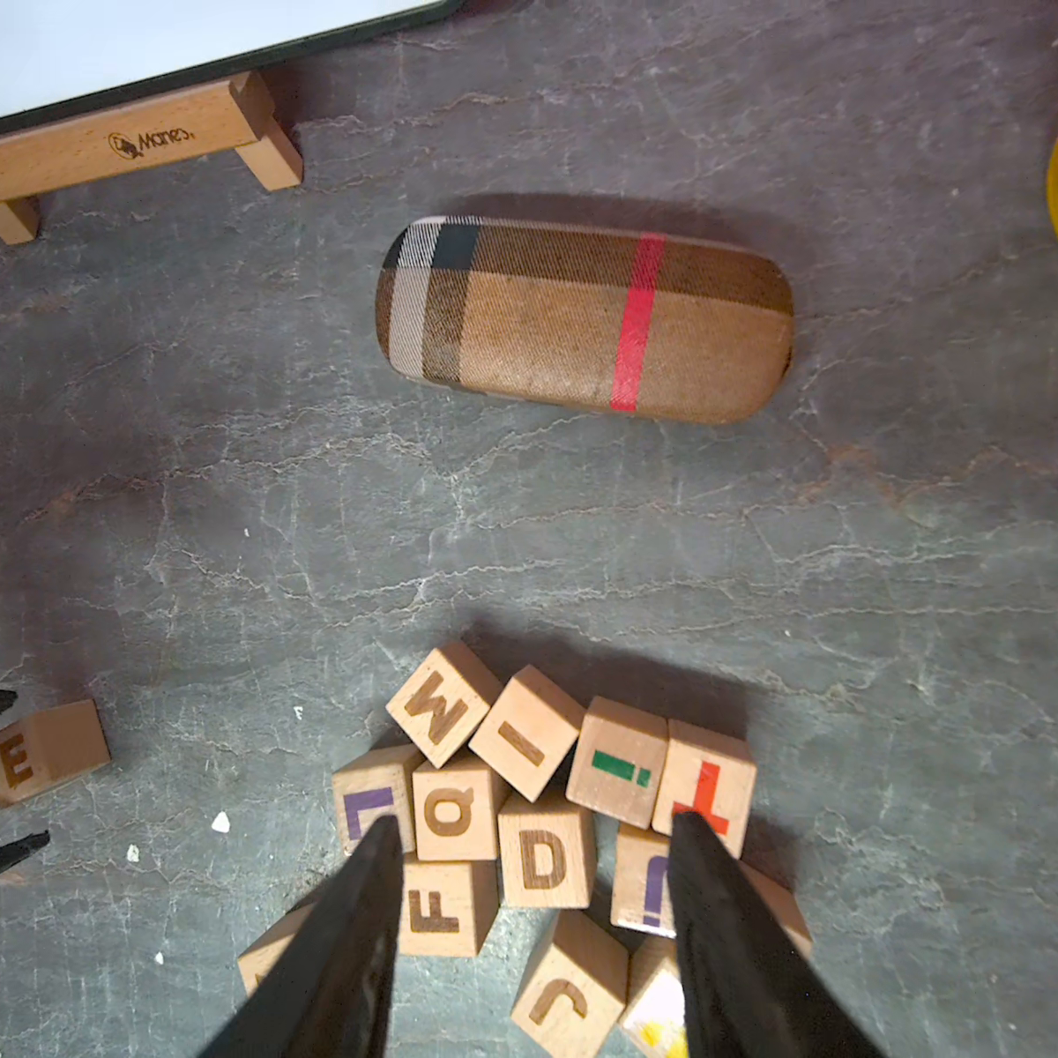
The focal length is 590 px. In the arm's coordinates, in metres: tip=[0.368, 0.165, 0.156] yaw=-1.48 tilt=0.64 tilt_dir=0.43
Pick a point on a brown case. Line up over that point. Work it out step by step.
Brown case: at (584, 317)
Where the gripper would land: (612, 721)
Offset right in the image ≈ -0.007 m
Offset up in the image ≈ 0.133 m
Image right, in the arm's axes = (cos(yaw), sin(yaw)) = (cos(-1.48), sin(-1.48)) = (0.091, -0.996)
Image up, in the arm's axes = (-sin(yaw), cos(yaw)) = (0.996, 0.091)
Move = offset right × image right + offset up × image up = -0.007 × (0.091, -0.996) + 0.133 × (0.996, 0.091) = (0.132, 0.019) m
Target = tip + move = (0.368, 0.165) + (0.132, 0.019) = (0.500, 0.184) m
Distance to move = √(0.132² + 0.019²) = 0.133 m
Lined up to begin with (within 0.02 m)? 0.133 ≥ 0.02, so no
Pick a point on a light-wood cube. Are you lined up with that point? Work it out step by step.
Light-wood cube: at (572, 994)
Where the gripper would land: (612, 721)
Offset right in the image ≈ -0.015 m
Offset up in the image ≈ -0.086 m
Image right, in the arm's axes = (cos(yaw), sin(yaw)) = (cos(-1.48), sin(-1.48)) = (0.091, -0.996)
Image up, in the arm's axes = (-sin(yaw), cos(yaw)) = (0.996, 0.091)
Move = offset right × image right + offset up × image up = -0.015 × (0.091, -0.996) + (-0.086) × (0.996, 0.091) = (-0.087, 0.007) m
Target = tip + move = (0.368, 0.165) + (-0.087, 0.007) = (0.281, 0.172) m
Distance to move = √((-0.087)² + 0.007²) = 0.087 m
Lined up (within 0.02 m)? 0.087 ≥ 0.02, so no
